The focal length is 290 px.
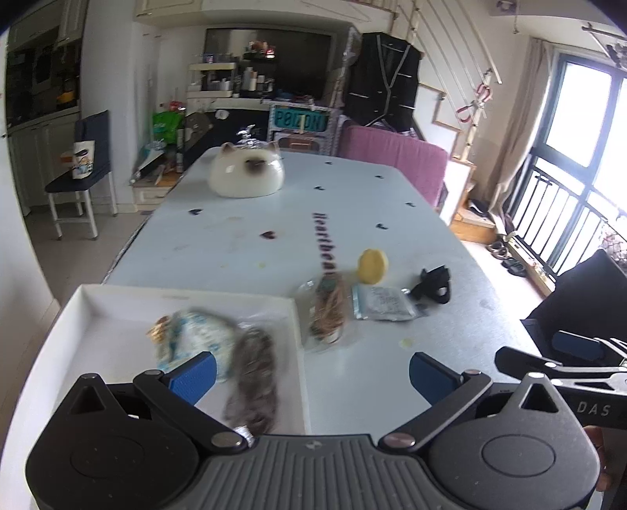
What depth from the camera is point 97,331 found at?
0.952 ft

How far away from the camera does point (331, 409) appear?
28.2 cm

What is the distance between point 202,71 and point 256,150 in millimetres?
1623

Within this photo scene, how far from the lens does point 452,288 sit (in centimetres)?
48.6

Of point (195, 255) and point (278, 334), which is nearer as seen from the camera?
point (278, 334)

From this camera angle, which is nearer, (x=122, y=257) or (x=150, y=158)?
(x=122, y=257)

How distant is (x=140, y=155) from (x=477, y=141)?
293.0 cm

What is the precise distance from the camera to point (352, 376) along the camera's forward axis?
1.040 ft

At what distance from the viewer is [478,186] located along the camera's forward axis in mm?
2504

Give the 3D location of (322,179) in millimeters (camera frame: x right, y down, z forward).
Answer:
(29, -301, 790)

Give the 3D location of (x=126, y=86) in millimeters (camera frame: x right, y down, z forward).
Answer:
(-1237, -1326, 1301)

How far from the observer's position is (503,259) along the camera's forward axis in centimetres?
226.2

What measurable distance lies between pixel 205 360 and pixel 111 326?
268 mm

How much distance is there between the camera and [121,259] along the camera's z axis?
0.404 meters

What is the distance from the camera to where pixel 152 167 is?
5.979 ft

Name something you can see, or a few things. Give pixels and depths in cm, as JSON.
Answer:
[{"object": "blue-patterned pouch", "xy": [196, 341], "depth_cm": 27.2}, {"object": "black strap", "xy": [433, 285], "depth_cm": 44.1}, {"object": "silver packet", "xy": [382, 302], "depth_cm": 41.7}, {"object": "white tray", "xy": [118, 302], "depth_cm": 30.0}, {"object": "yellow ball", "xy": [372, 261], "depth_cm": 43.4}]

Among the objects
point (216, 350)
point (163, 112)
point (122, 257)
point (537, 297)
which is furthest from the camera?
point (537, 297)

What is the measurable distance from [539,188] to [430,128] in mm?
1334
